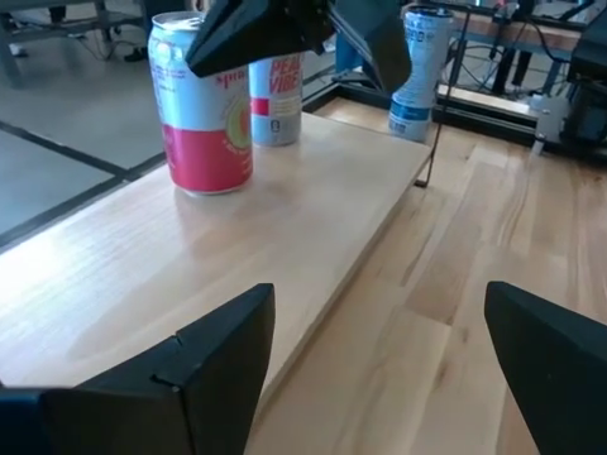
Moving the white-and-blue can at (429, 20) the greatest distance sideways to touch a side border, which border, left or right, would it touch?
left
Which way does the white-and-blue can at (429, 20) travel if it's shoved outward, away from the photo's middle, right or left?
right
